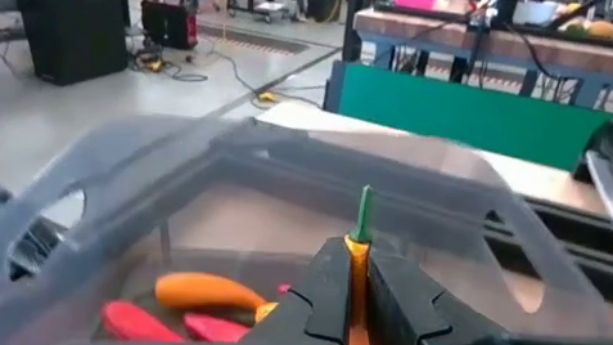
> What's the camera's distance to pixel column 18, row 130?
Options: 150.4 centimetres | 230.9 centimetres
230.9 centimetres
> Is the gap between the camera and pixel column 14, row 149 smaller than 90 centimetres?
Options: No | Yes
No
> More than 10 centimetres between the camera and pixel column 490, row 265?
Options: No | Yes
Yes
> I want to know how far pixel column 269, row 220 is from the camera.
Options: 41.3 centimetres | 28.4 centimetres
28.4 centimetres
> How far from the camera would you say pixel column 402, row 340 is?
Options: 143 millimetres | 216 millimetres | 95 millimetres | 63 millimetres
63 millimetres
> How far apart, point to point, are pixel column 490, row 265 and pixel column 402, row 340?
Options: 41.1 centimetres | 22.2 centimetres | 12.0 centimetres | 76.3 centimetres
22.2 centimetres
